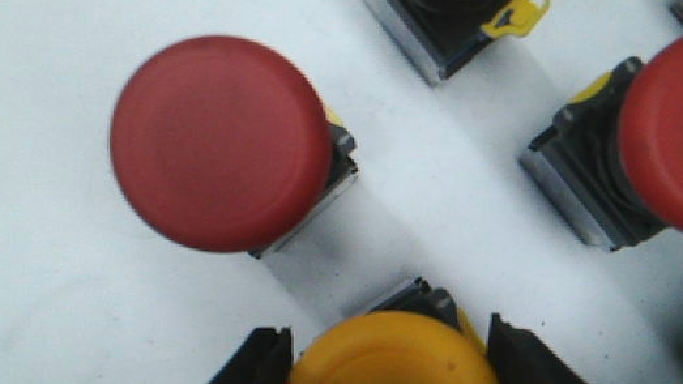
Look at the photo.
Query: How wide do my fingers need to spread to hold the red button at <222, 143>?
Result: 3.7cm
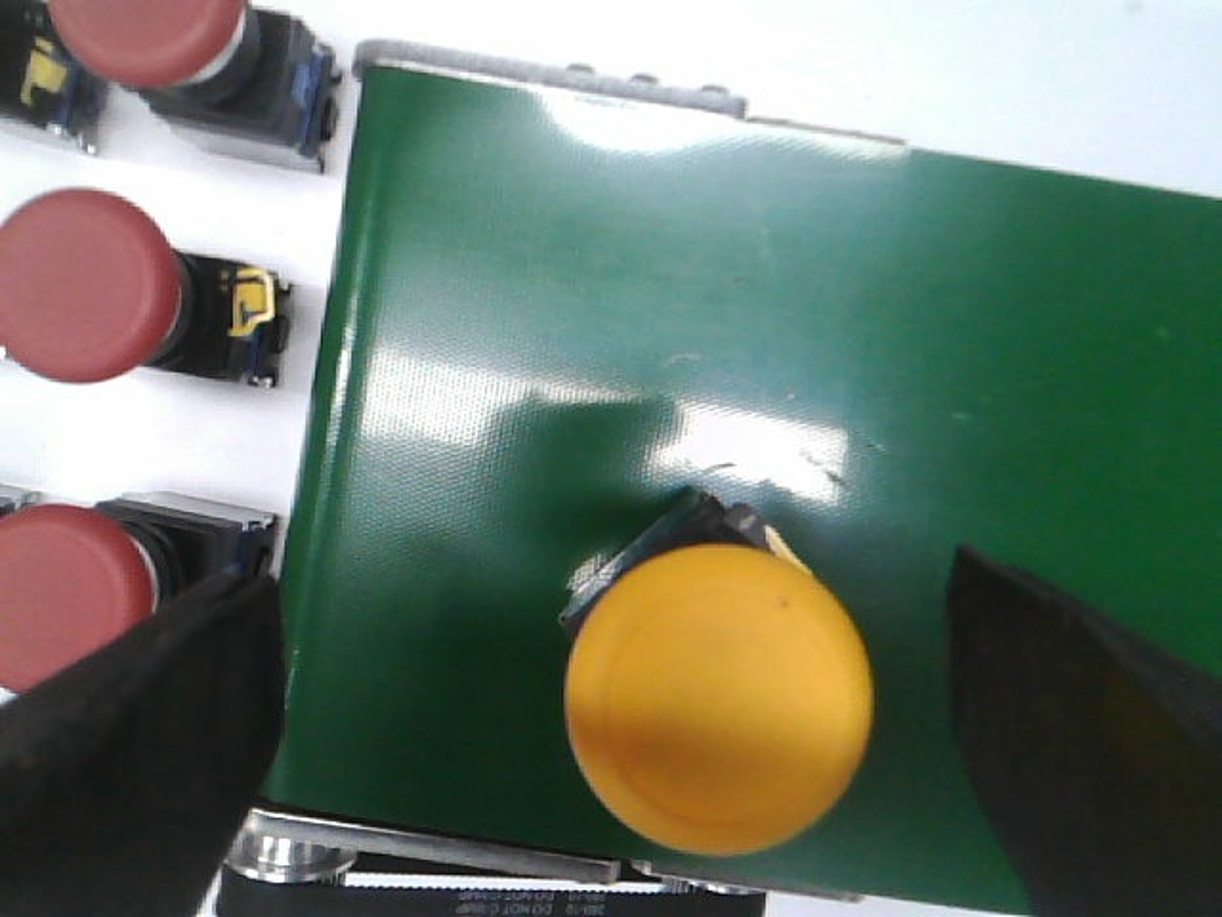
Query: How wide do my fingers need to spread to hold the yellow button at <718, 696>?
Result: 3.6cm
